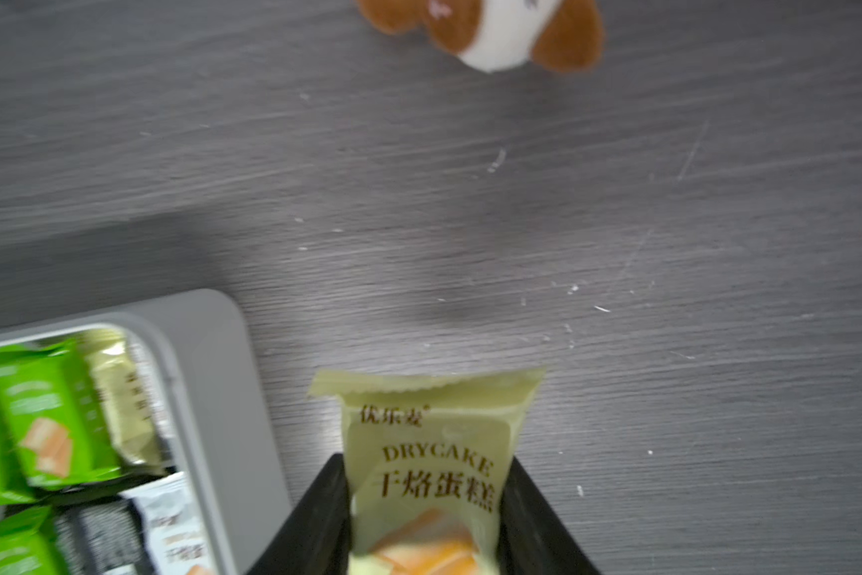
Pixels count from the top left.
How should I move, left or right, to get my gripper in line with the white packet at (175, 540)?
left
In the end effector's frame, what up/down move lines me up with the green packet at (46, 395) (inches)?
down: 1.4 in
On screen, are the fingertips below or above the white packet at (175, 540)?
above
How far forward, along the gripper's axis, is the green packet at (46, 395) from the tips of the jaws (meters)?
0.060 m
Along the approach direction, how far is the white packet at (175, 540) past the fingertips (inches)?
1.4 in
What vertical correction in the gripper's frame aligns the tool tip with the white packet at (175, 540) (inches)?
down: 4.2 in
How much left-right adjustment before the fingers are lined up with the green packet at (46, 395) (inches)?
left: 7.6 in
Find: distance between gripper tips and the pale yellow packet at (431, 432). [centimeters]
3.0 cm
